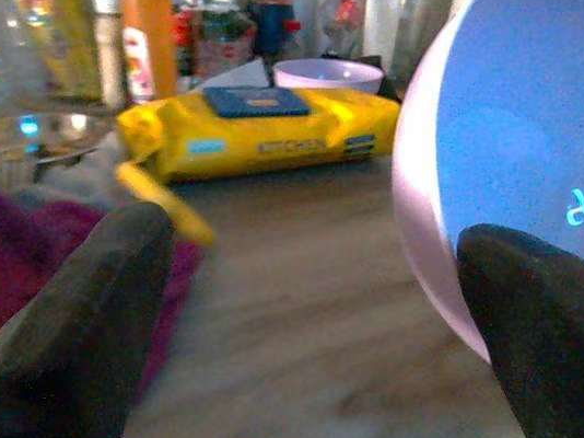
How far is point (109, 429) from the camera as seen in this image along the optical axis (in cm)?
7.0

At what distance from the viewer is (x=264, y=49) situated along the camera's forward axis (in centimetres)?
62.0

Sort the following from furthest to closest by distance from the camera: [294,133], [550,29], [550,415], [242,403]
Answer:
[294,133] → [242,403] → [550,29] → [550,415]

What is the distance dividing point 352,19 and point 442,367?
22.55 inches

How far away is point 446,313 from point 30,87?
63.7 centimetres

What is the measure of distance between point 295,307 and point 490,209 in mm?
135

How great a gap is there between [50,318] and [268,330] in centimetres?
19.1

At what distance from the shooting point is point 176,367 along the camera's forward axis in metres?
0.219

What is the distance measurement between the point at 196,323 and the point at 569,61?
0.685 ft

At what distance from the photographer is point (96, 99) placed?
586 mm

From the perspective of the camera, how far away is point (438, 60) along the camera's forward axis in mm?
100

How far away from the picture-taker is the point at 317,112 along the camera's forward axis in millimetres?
431

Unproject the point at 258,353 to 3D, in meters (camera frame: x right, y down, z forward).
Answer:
(-0.017, 0.069, 0.231)

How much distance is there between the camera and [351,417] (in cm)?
20.2

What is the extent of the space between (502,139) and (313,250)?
174 millimetres

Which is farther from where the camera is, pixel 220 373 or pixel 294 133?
pixel 294 133

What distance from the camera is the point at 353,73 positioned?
24.48 inches

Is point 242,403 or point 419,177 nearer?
point 419,177

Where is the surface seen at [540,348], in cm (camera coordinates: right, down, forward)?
(4.0, 2.1, 7.1)

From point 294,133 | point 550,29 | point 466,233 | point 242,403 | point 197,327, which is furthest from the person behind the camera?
point 294,133

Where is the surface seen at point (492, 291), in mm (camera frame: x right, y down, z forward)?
(38, 14, 85)

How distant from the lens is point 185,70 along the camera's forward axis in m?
0.548

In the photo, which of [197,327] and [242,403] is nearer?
[242,403]
